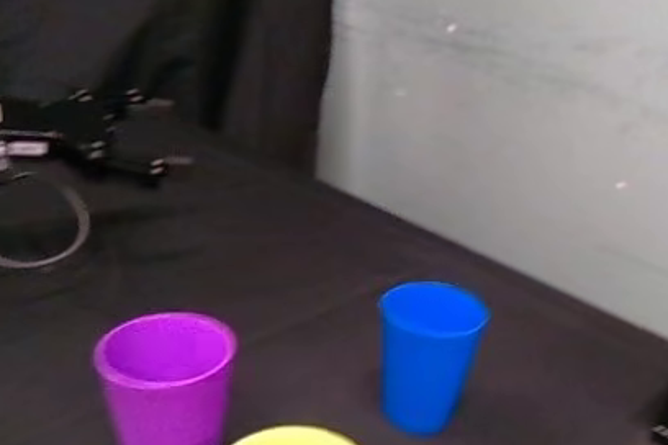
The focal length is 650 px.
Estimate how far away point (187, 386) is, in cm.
29.4
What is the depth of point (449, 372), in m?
0.380
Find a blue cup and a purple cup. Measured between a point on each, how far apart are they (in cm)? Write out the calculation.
Blue cup: pixel (433, 313), depth ≈ 42.2 cm
Purple cup: pixel (164, 364), depth ≈ 34.8 cm
Difference in the image plane ≈ 15.0 cm
Depth difference = 42.2 - 34.8 = 7.4 cm
Straight-line distance = sqrt(difference in the image plane^2 + depth difference^2) = sqrt(15.0^2 + 7.4^2) = 16.7 cm
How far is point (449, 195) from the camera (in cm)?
101.5
